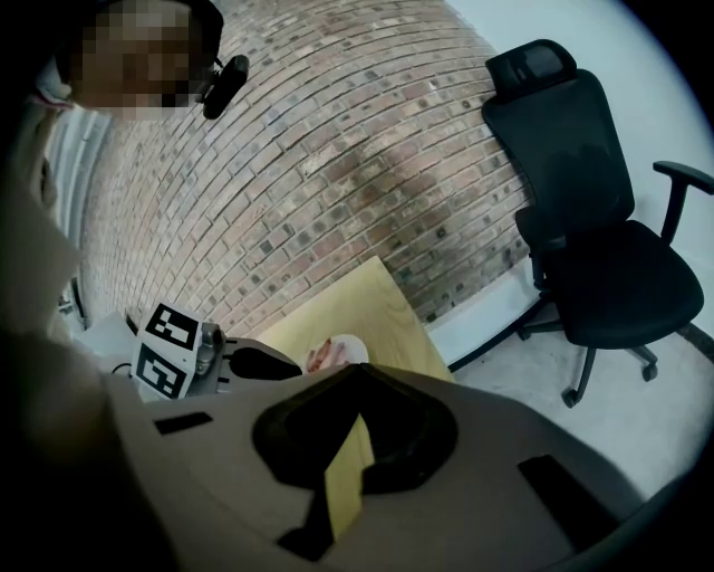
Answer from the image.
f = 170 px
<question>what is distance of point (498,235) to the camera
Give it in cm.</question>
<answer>55.0 centimeters</answer>
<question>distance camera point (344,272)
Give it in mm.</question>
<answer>582 millimeters</answer>
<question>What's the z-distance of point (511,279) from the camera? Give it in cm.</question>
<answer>59.8 centimeters</answer>
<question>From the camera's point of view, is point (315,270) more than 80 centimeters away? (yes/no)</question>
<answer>no</answer>
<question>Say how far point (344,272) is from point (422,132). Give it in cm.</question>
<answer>54.4 centimeters</answer>
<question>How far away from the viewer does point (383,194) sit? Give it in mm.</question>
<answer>496 millimeters</answer>
